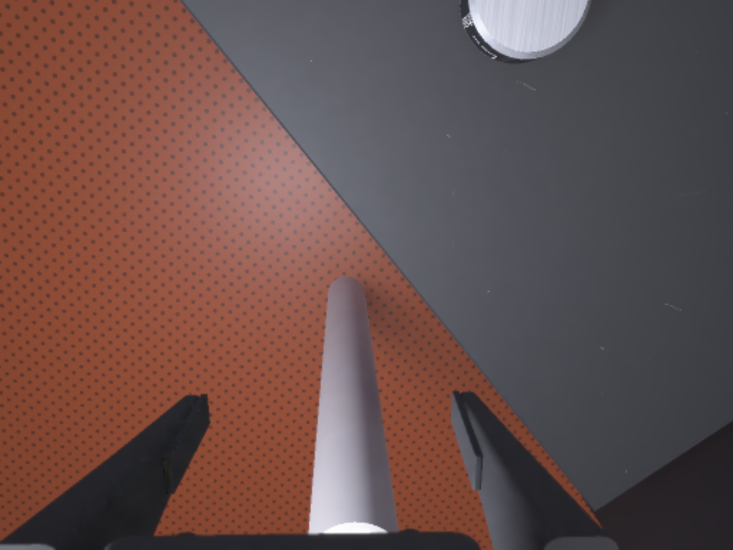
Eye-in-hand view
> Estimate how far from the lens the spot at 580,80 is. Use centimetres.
40.1 cm
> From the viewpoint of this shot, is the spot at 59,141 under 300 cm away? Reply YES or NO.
YES
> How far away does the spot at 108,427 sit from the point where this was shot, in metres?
1.358 m
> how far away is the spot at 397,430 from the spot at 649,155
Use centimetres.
111.5 cm
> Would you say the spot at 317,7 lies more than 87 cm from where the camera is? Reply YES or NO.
NO
